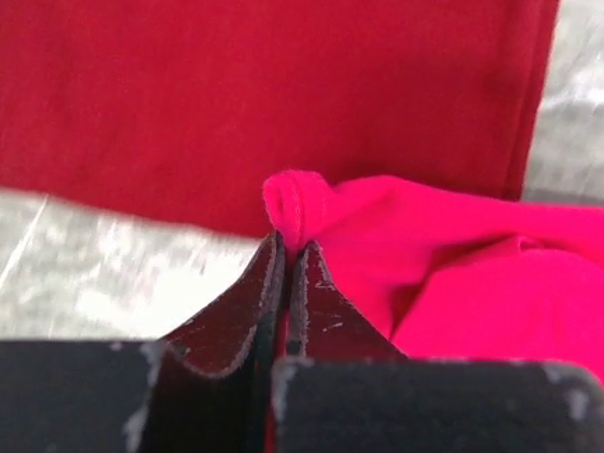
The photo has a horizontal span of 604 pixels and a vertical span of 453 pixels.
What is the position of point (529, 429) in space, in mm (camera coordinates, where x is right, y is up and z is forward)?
(13, -11, 31)

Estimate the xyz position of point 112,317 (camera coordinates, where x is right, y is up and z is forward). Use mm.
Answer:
(-93, -45, 277)

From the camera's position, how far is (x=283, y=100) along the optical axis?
22.7 centimetres

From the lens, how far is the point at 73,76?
23.2cm

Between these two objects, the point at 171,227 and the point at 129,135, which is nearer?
the point at 129,135

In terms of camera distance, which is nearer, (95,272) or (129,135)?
(129,135)

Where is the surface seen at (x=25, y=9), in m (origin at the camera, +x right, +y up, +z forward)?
(-0.118, 0.093, 0.230)

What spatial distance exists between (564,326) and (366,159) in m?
0.114

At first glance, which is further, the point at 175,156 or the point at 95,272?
the point at 95,272

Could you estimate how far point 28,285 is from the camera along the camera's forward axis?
0.910ft

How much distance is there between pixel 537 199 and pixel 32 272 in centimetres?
24.4

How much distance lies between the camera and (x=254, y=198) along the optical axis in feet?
0.772

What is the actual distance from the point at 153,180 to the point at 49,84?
0.198 feet

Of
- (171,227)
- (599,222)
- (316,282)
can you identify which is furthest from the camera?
(171,227)

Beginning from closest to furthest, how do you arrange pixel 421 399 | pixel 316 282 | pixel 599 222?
pixel 421 399
pixel 316 282
pixel 599 222

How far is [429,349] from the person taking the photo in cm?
23.8

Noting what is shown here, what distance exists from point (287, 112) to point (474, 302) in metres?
0.112

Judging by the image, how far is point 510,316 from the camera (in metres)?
0.237

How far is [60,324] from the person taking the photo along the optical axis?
280 mm

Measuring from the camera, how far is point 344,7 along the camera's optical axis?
0.718ft

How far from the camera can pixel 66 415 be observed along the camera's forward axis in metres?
0.032

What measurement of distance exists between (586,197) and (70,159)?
0.230 meters

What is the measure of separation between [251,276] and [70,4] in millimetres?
178
